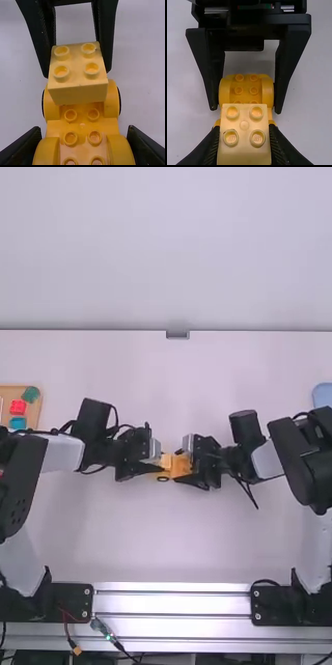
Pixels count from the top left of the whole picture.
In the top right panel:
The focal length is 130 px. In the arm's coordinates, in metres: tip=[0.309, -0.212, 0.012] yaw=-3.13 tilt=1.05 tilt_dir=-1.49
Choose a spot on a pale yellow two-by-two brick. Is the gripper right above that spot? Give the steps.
Pale yellow two-by-two brick: at (244, 137)
Going straight down, the gripper lands at: (244, 132)
Offset right in the image ≈ 0.002 m
Offset up in the image ≈ -0.006 m
Image right, in the arm's axes = (cos(yaw), sin(yaw)) = (cos(-3.13), sin(-3.13)) = (-1.000, -0.012)
Image up, in the arm's axes = (-sin(yaw), cos(yaw)) = (0.012, -1.000)
Move = offset right × image right + offset up × image up = 0.002 × (-1.000, -0.012) + (-0.006) × (0.012, -1.000) = (-0.002, 0.006) m
Target = tip + move = (0.309, -0.212) + (-0.002, 0.006) = (0.307, -0.206) m
Length of the move = √((-0.002)² + 0.006²) = 0.006 m
Lined up (within 0.02 m)? 0.006 < 0.02, so yes
